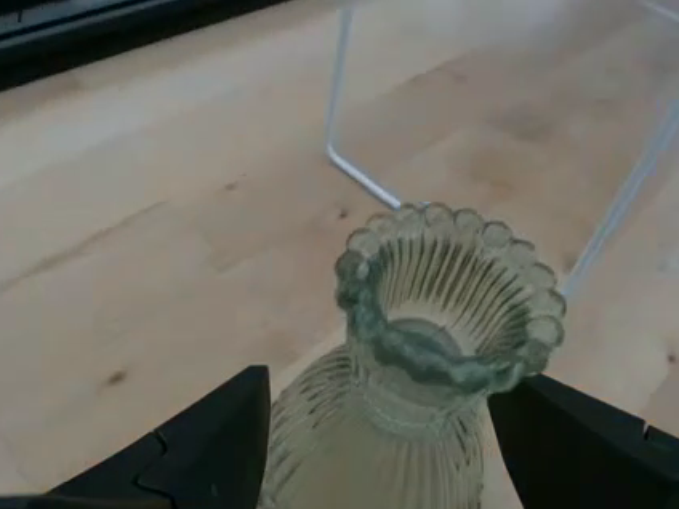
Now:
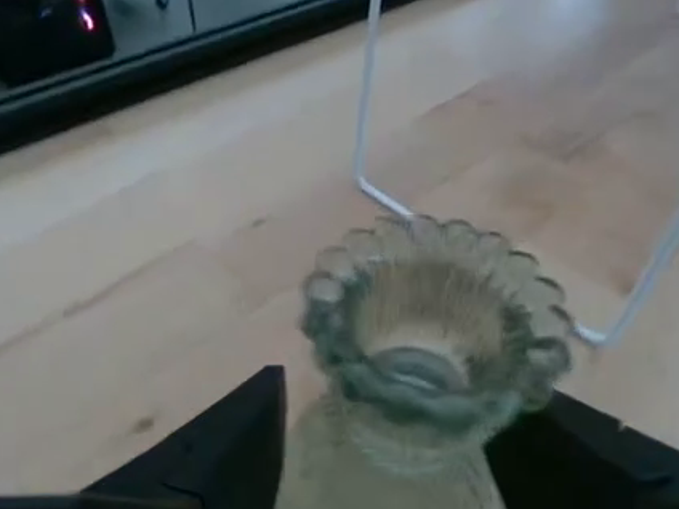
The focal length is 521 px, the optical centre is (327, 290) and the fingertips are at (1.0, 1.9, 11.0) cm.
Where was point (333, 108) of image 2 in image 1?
[305, 76]
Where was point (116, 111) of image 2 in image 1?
[85, 64]
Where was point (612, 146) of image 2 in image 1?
[569, 128]
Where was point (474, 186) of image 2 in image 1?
[441, 161]
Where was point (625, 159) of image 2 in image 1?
[579, 142]
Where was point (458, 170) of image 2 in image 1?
[426, 145]
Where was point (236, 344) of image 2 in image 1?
[206, 307]
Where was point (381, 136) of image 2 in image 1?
[354, 106]
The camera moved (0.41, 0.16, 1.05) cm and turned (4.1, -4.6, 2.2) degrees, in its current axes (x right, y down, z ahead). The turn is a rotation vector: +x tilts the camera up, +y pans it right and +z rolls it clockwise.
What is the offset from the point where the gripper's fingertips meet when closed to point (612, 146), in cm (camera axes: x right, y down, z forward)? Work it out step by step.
In image 1: (569, 128)
Lens distortion: small
Without the rotation = (569, 128) rotated by (-4.1, 4.6, -2.2) degrees = (610, 152)
Parallax in y = 152 − 146 = 6 px, too small to triangulate
Depth ≈ 26.0 cm
Right of the camera ≈ 14.4 cm
Down from the camera ≈ -7.3 cm
Offset = (right, down, depth) − fingertips = (14.4, -7.3, 26.0) − (1.0, 1.9, 11.0) = (13.4, -9.2, 15.0) cm
Between the fingers? no
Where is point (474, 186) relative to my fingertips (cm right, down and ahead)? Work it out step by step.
In image 1: (441, 161)
Lens distortion: small
Without the rotation = (441, 161) rotated by (-4.1, 4.6, -2.2) degrees = (479, 193)
Parallax in y = 193 − 186 = 7 px, too small to triangulate
Depth ≈ 23.6 cm
Right of the camera = (x − centre x) × depth ÷ focal length = (474 − 327) × 23.6 ÷ 521 = 6.7 cm
Down from the camera = (y − centre y) × depth ÷ focal length = (186 − 290) × 23.6 ÷ 521 = -4.7 cm
Offset = (right, down, depth) − fingertips = (6.7, -4.7, 23.6) − (1.0, 1.9, 11.0) = (5.7, -6.6, 12.6) cm
Between the fingers? no
